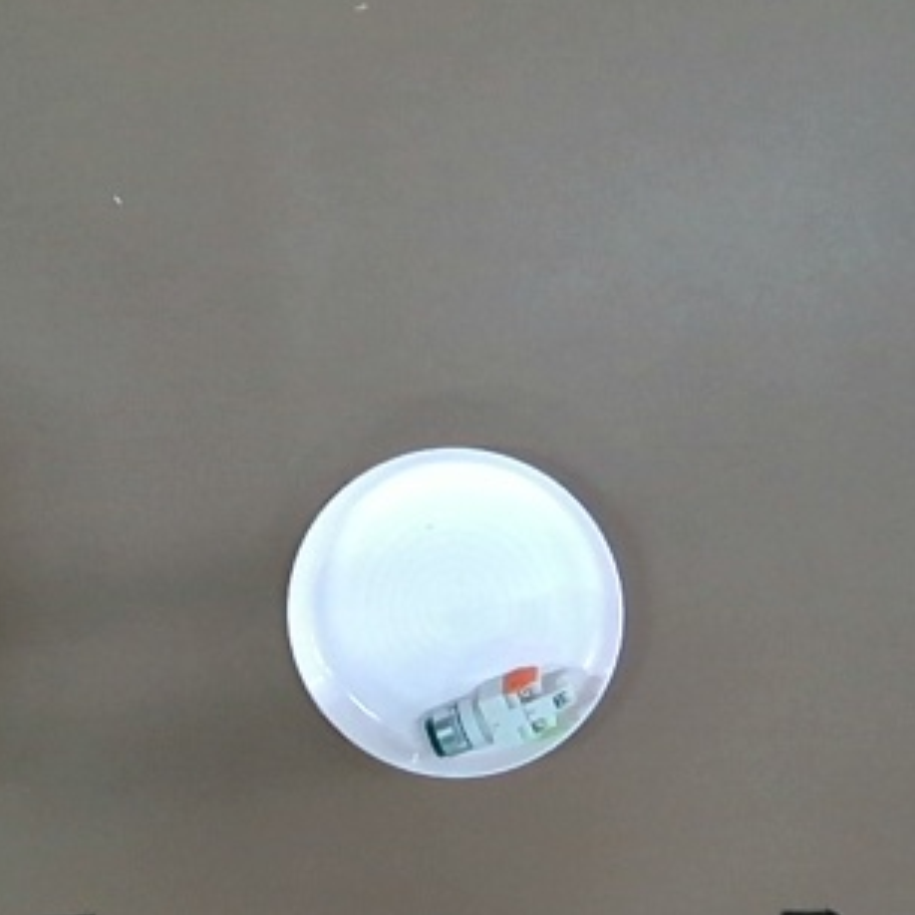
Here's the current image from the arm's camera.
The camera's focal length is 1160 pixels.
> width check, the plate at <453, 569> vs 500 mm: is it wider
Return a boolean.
False
